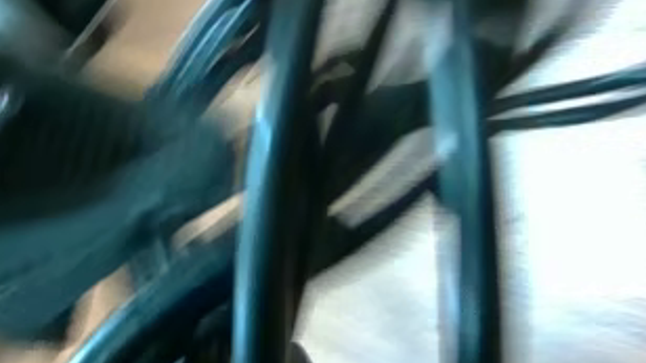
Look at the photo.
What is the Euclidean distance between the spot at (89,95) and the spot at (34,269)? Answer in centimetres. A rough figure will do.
4 centimeters.
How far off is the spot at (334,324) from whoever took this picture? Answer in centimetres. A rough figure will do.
41 centimeters.
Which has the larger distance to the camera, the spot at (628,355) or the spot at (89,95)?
The spot at (628,355).
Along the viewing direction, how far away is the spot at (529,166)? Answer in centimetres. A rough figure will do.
33 centimeters.
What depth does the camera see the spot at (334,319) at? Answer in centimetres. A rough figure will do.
41 centimeters.
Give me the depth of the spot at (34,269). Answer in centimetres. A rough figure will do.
16 centimeters.
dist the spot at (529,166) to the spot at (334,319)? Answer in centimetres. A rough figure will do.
15 centimeters.
